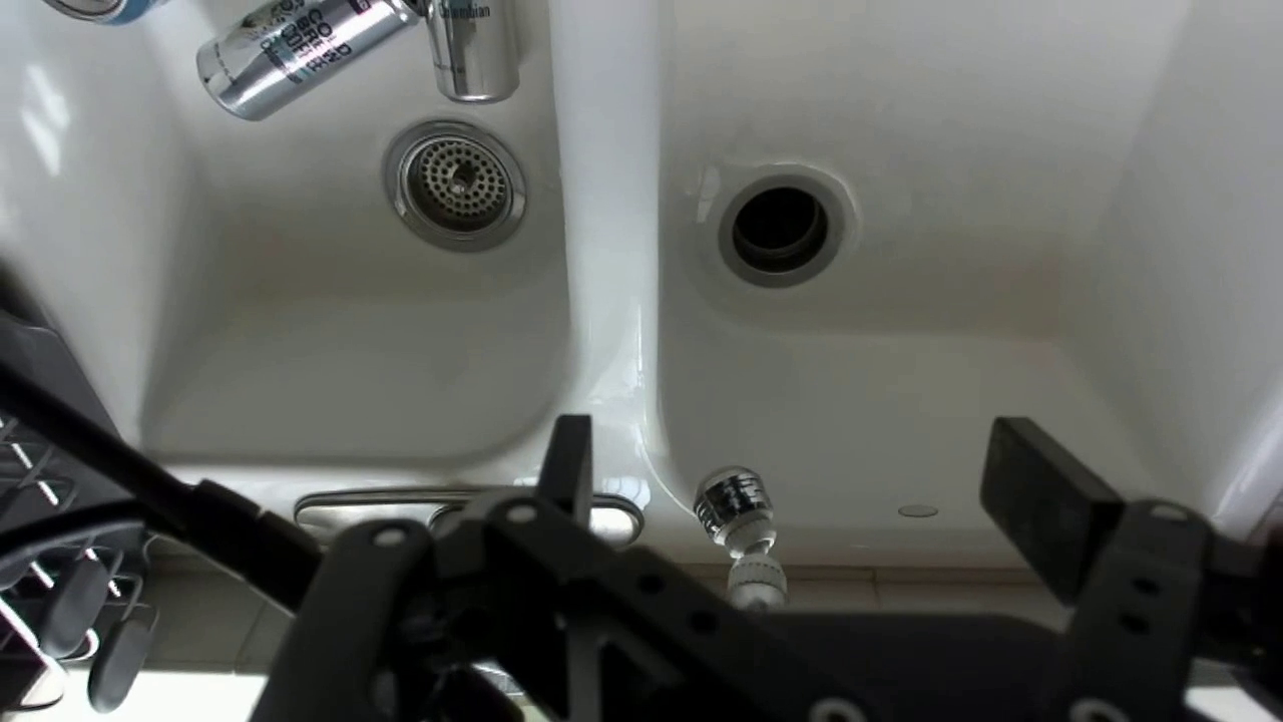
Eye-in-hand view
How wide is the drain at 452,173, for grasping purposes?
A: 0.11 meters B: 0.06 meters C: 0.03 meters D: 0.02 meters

A: 0.11 meters

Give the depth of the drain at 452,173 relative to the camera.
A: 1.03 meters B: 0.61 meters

B: 0.61 meters

